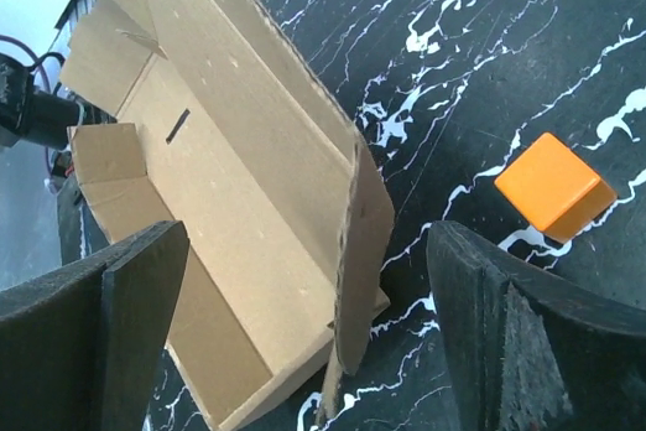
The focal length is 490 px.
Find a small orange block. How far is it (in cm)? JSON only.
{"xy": [550, 183], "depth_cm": 18.1}
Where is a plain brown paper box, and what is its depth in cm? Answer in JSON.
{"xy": [264, 221], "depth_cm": 28.4}
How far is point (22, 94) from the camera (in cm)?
52.1
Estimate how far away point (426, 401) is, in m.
0.220
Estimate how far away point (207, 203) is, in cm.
31.2
